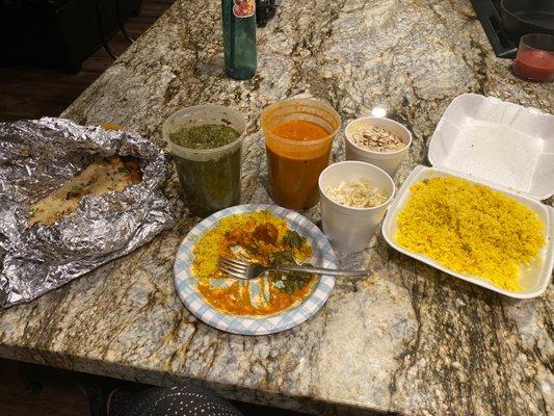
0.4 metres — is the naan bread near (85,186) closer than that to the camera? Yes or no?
No
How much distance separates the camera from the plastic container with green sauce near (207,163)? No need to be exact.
0.90 metres
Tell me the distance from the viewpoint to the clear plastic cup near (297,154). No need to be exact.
0.91 metres
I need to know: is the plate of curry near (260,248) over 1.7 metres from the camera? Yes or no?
No
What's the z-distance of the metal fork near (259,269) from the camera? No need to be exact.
0.86 metres
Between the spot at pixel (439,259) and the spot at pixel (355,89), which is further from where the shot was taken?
The spot at pixel (355,89)
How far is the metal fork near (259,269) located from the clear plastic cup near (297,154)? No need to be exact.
0.17 metres
